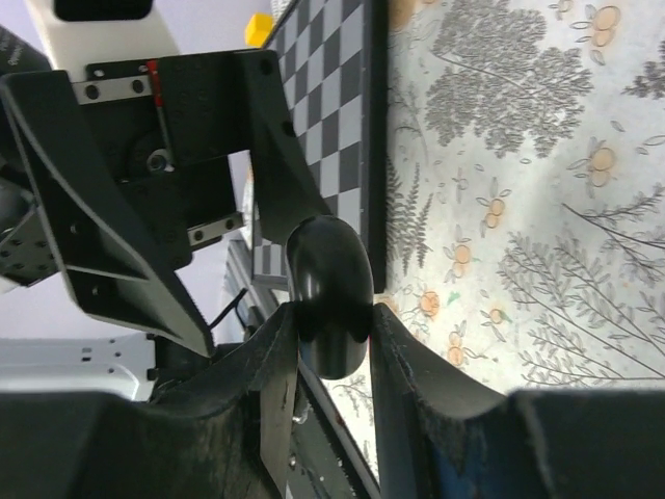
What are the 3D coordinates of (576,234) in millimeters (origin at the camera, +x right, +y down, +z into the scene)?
(109, -7, 198)

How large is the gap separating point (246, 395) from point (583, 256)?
17.6 cm

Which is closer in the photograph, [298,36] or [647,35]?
[647,35]

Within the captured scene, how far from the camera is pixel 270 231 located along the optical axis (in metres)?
0.25

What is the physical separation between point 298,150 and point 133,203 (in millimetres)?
83

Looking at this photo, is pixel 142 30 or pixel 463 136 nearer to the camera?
pixel 142 30

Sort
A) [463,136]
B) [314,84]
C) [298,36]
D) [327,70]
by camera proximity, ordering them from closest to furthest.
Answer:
1. [463,136]
2. [327,70]
3. [314,84]
4. [298,36]

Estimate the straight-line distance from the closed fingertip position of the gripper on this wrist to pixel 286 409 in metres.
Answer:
0.05

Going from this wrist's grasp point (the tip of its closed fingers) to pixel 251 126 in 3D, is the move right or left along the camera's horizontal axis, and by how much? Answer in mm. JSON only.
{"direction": "left", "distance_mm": 41}

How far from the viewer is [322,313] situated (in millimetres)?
125

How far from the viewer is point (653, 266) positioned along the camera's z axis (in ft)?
0.55

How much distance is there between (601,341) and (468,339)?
8.2 centimetres

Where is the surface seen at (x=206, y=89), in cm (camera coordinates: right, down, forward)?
(-6.2, -7.8, 21.9)

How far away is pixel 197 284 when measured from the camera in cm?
84.3

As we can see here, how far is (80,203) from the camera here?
16.6 cm

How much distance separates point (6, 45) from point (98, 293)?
0.440 ft

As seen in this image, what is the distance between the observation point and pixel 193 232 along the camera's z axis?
239 millimetres

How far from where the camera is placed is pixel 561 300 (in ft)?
0.67

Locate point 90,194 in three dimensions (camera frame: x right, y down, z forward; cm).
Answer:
(-9.0, -2.0, 16.7)

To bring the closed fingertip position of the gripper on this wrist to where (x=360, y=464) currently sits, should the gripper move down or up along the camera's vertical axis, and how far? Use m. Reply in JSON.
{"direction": "down", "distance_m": 0.157}

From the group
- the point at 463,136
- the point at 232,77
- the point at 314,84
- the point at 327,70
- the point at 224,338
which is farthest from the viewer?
the point at 224,338

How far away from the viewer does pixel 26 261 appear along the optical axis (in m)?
0.29

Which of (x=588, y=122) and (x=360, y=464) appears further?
(x=360, y=464)

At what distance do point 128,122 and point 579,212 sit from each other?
21.1 cm

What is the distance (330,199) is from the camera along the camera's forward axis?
15.09 inches

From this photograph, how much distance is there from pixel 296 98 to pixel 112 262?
1.079 feet

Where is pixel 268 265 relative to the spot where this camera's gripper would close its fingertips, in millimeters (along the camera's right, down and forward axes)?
(-77, -1, 390)
